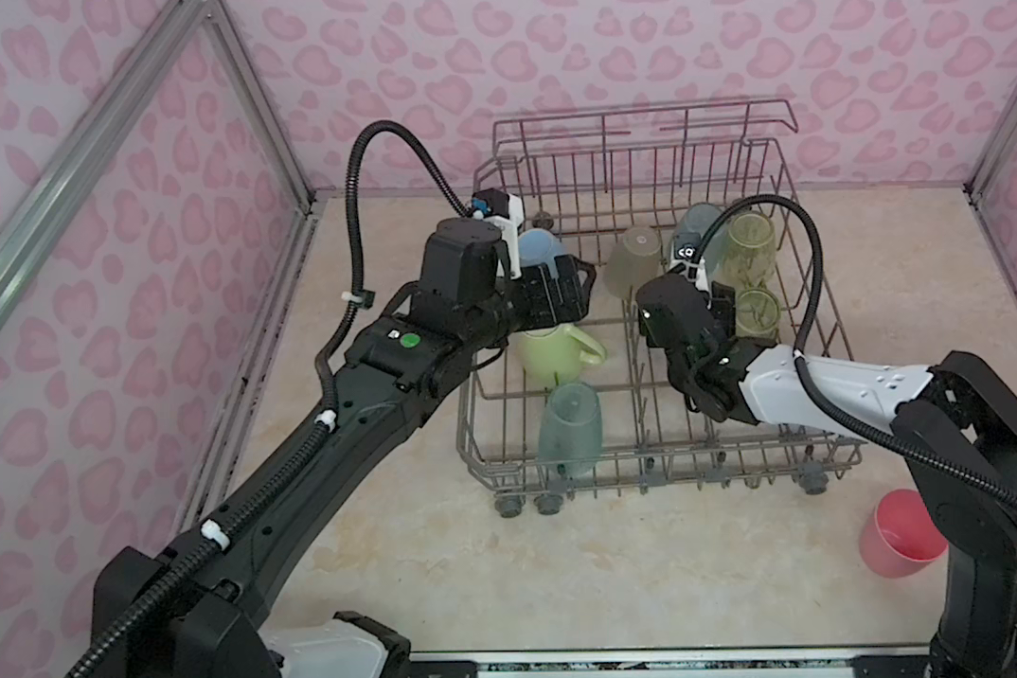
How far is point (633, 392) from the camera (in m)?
0.947
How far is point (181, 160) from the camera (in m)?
0.945
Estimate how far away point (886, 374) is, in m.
0.571
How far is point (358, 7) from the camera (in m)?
0.998
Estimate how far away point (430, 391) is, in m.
0.563
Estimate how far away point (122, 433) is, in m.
0.828
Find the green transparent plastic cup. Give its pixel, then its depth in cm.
(750, 254), 100.5 cm
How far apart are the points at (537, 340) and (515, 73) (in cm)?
43.7
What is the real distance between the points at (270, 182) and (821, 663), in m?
1.053
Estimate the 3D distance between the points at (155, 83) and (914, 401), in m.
0.864
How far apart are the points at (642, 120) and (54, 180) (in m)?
0.770
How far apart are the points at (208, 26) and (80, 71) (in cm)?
24.4
